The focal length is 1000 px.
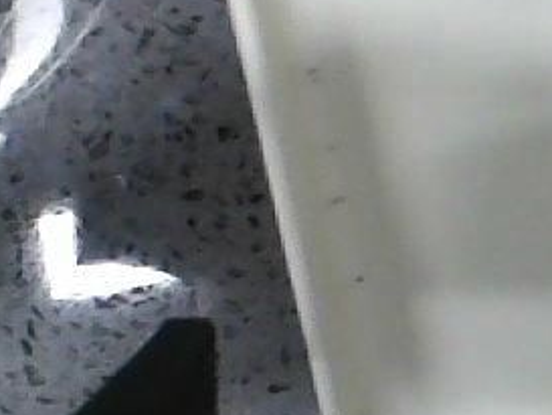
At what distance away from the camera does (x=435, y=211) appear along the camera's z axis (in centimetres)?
14.8

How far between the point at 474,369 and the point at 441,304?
0.011 meters

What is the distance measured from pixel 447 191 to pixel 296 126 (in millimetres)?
24

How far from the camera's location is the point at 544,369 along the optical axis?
0.152 m

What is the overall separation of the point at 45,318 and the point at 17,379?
0.011 metres

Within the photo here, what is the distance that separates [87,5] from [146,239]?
36mm

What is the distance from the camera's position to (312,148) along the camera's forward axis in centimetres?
14.7

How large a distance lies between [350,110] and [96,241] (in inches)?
1.72

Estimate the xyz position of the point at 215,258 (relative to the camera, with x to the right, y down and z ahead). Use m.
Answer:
(-0.009, 0.008, 0.155)

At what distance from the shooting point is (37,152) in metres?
0.154

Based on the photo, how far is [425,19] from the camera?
142 mm

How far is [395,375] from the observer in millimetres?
154

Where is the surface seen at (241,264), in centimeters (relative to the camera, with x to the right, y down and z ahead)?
(-0.5, 0.9, 15.4)

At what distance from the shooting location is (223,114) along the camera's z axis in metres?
0.150

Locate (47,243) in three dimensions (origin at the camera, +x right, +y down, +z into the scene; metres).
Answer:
(-0.034, 0.005, 0.157)

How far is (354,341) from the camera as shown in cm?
15.3

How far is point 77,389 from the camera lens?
162mm
